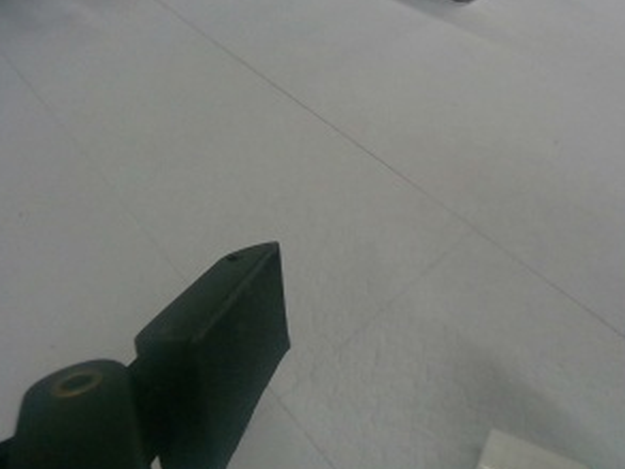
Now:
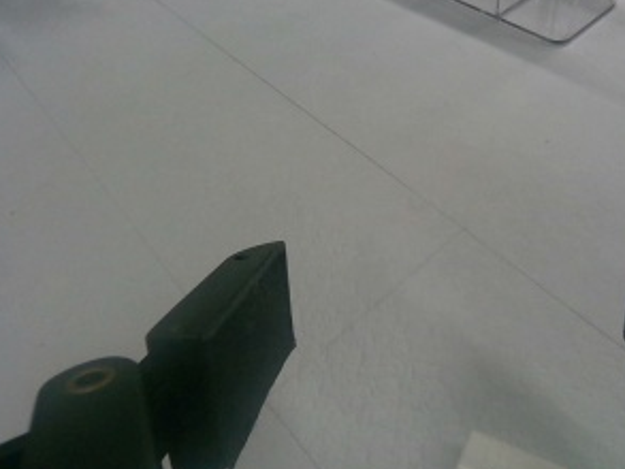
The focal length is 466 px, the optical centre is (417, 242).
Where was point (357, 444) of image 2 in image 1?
[372, 444]
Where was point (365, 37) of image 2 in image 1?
[372, 39]
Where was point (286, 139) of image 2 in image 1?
[295, 140]
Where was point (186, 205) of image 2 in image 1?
[195, 206]
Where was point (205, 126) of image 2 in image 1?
[213, 128]
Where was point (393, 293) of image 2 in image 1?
[405, 292]
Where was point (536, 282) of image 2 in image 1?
[548, 281]
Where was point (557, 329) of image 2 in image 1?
[571, 328]
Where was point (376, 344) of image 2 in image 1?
[389, 343]
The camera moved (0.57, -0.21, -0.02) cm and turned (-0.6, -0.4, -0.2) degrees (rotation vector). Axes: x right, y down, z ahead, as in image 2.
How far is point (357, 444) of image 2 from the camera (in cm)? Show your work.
Match in image 1: (372, 444)
Lens distortion: small
Without the rotation = (372, 444) rotated by (0.6, 0.4, 0.2) degrees = (375, 438)
Parallax in x = 375 − 357 = 18 px
Pixels from centre = 375 − 417 = -42 px
Depth = (focal length × move right − pixels from centre × move ahead) ÷ parallax = (466 × 0.57 − (-42) × (-0.02)) ÷ 18 = (265.62 − 0.84) ÷ 18 = 264.78 ÷ 18 = 14.7 cm
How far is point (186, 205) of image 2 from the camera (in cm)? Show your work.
Match in image 1: (195, 206)
Lens distortion: small
Without the rotation = (195, 206) rotated by (0.6, 0.4, 0.2) degrees = (199, 200)
Parallax in x = 199 − 186 = 13 px
Pixels from centre = 199 − 417 = -218 px
Depth = (focal length × move right − pixels from centre × move ahead) ÷ parallax = (466 × 0.57 − (-218) × (-0.02)) ÷ 13 = (265.62 − 4.36) ÷ 13 = 261.26 ÷ 13 = 20.1 cm
